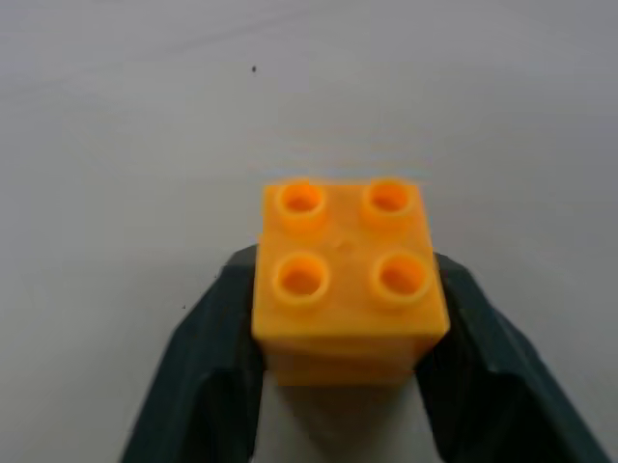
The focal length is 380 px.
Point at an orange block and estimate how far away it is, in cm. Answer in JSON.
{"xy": [346, 280], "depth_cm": 6.8}
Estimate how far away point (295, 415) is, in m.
0.079
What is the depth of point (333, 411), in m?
0.079
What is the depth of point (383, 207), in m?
0.076
